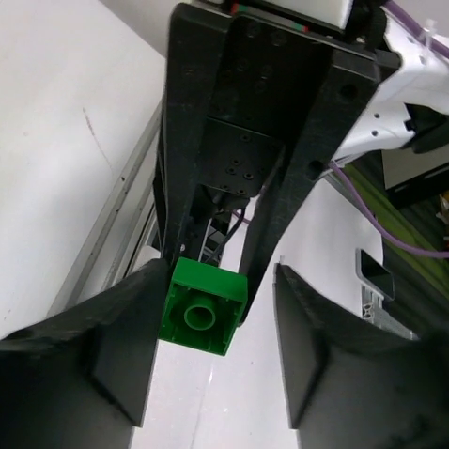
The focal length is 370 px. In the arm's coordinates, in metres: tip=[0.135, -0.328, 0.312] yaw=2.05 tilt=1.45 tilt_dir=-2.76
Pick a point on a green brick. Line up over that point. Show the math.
Green brick: at (207, 298)
Going straight down, the gripper lands at: (207, 275)
Error right in the picture ≈ 0.004 m
Error up in the picture ≈ -0.008 m
Picture right, in the arm's axes = (cos(yaw), sin(yaw)) = (cos(2.05), sin(2.05)) = (-0.461, 0.887)
Picture up, in the arm's axes = (-sin(yaw), cos(yaw)) = (-0.887, -0.461)
Move = error right * picture right + error up * picture up = 0.004 * (-0.461, 0.887) + (-0.008) * (-0.887, -0.461) = (0.005, 0.007) m
Goal = tip + move = (0.135, -0.328) + (0.005, 0.007) = (0.140, -0.321) m
Distance to move = sqrt(0.005^2 + 0.007^2) = 0.009 m
Lined up to begin with (within 0.02 m)? 0.009 < 0.02, so yes
